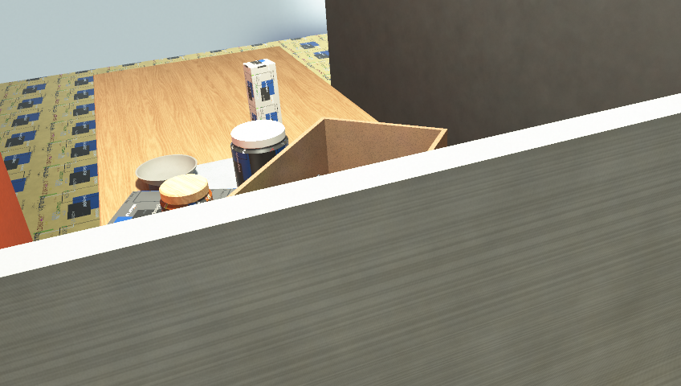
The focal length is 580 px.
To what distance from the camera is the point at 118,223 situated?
222 millimetres

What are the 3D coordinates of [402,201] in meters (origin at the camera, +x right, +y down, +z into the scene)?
(0.026, 0.004, 0.244)

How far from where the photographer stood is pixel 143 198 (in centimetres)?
94.9

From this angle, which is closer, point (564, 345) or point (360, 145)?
point (564, 345)

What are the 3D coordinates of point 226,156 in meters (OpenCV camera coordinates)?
(-0.217, -0.069, 1.106)

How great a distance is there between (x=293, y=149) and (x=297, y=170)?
0.036 metres

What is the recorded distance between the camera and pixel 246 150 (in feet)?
2.750

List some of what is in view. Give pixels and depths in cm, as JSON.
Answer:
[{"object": "bowl", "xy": [165, 168], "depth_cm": 105.7}]

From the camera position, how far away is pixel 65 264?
20.2 centimetres

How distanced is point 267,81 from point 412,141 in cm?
29.9

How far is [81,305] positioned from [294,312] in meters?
0.083

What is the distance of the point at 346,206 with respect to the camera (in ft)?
0.770

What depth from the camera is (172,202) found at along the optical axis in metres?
0.749

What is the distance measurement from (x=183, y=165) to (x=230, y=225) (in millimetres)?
875

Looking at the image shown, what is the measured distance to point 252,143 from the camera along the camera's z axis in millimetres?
831

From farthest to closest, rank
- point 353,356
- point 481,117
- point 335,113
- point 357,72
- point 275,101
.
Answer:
point 357,72 → point 335,113 → point 481,117 → point 275,101 → point 353,356

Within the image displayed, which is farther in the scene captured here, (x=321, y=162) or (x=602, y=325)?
(x=321, y=162)

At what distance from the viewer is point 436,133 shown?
33.33 inches
